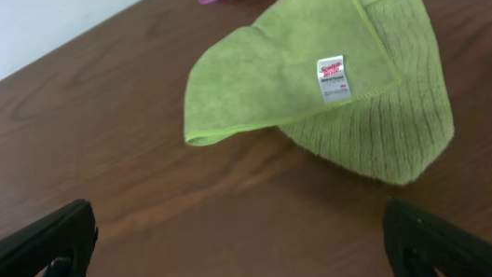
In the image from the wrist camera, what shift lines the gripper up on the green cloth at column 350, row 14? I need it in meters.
Move the gripper 0.102 m right and 0.038 m up.
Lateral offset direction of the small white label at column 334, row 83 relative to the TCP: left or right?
The small white label at column 334, row 83? right.
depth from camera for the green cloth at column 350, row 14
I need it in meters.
I'd say 0.268 m.
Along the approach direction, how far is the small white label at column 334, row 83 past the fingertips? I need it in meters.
0.154 m more.
